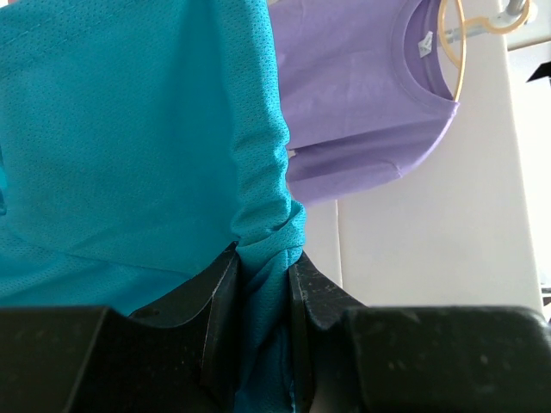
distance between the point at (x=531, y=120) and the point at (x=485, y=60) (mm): 1366
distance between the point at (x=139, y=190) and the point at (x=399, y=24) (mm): 557
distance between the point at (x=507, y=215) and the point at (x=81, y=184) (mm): 756
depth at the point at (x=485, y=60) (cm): 67.1
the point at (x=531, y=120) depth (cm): 170.4
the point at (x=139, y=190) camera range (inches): 6.3
